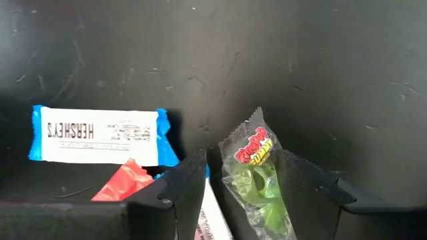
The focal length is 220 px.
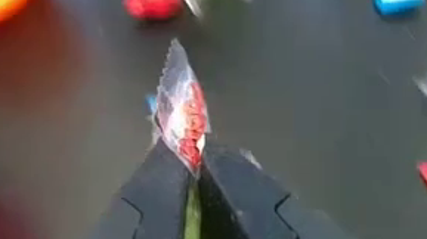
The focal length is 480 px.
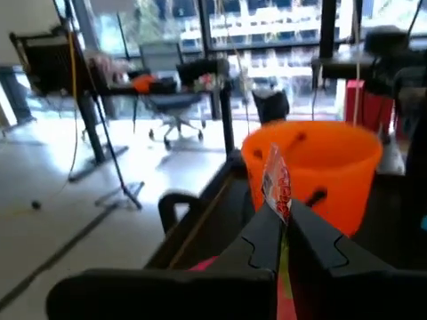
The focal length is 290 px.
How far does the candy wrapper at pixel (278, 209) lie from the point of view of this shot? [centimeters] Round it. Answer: Roughly 9 centimetres.
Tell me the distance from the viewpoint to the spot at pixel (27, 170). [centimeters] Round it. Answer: Roughly 295 centimetres.
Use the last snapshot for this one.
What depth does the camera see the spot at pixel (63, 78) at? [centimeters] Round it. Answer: Roughly 204 centimetres.
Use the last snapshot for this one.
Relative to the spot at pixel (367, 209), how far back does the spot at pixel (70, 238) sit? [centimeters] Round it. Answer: Roughly 147 centimetres.
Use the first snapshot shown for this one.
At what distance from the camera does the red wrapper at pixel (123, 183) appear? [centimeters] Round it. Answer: Roughly 12 centimetres.
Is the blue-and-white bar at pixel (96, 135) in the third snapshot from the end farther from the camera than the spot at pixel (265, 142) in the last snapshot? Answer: No.
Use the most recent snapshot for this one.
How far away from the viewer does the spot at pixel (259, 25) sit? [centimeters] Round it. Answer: Roughly 293 centimetres.
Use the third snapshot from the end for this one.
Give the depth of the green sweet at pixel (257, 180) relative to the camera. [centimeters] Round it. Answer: Roughly 11 centimetres.
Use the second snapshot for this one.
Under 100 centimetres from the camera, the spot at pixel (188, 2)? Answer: Yes.
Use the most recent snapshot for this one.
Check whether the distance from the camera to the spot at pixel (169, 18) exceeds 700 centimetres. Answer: No.
